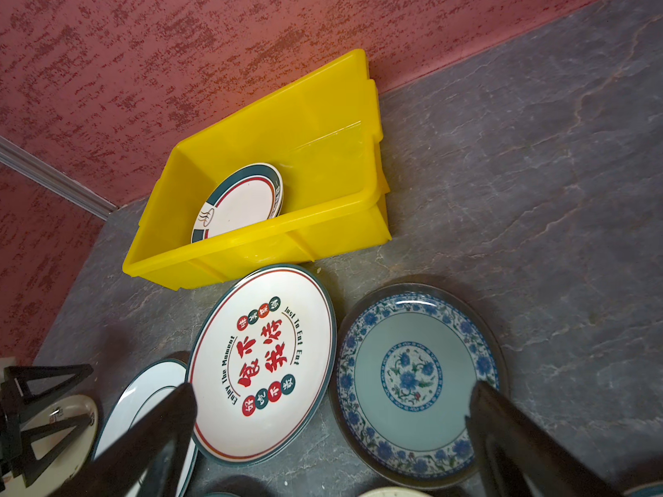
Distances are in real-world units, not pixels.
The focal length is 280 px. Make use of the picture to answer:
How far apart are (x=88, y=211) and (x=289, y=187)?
673 mm

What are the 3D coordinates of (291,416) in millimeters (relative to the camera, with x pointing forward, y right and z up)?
(270, -39, -151)

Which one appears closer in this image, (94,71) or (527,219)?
(527,219)

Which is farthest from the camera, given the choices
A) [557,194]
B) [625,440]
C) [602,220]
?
[557,194]

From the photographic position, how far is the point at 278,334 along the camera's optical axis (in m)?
0.330

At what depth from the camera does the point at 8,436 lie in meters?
0.297

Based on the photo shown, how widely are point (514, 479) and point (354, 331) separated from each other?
211mm

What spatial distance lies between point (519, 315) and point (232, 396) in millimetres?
301

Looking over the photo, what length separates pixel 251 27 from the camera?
0.408 meters

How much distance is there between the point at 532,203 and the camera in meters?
0.279

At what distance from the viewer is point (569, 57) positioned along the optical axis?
33.4cm

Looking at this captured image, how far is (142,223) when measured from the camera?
16.34 inches

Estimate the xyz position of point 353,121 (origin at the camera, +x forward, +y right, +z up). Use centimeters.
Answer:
(43.8, 3.4, 18.8)

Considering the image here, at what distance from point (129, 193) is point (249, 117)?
520 millimetres

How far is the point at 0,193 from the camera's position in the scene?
60.5 cm

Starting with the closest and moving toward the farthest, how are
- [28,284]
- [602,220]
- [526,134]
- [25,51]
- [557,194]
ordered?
1. [602,220]
2. [557,194]
3. [526,134]
4. [25,51]
5. [28,284]

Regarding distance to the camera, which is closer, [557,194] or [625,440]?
[625,440]

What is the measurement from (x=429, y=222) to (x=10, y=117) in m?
0.836

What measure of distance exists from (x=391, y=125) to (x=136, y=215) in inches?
24.69

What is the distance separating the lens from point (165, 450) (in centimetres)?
8.0

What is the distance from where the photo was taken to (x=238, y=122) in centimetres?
44.5

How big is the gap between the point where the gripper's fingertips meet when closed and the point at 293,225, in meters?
0.198

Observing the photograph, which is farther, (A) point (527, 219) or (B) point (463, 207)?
(B) point (463, 207)

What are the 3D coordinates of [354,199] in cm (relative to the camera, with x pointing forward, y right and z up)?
(25.0, 2.1, 4.2)

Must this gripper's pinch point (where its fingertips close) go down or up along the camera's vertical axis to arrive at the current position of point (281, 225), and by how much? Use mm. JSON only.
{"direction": "up", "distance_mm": 70}

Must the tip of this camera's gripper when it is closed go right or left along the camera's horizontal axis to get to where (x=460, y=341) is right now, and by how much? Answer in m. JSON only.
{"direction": "right", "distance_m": 0.116}

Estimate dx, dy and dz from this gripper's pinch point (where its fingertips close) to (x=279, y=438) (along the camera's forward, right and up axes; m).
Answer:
(0.162, -0.046, -0.114)
